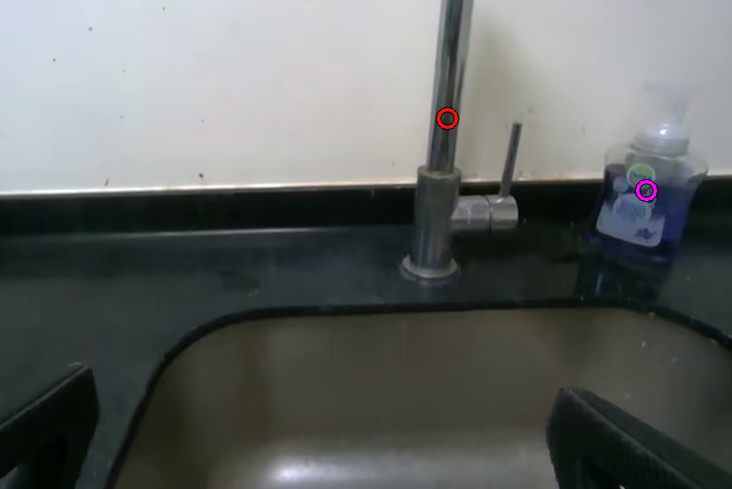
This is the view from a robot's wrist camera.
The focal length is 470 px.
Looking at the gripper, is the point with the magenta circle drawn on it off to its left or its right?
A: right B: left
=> A
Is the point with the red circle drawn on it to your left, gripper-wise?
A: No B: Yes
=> A
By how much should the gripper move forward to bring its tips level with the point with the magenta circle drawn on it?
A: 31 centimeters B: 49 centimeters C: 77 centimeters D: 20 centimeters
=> A
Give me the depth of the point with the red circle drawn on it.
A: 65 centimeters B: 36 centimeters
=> B
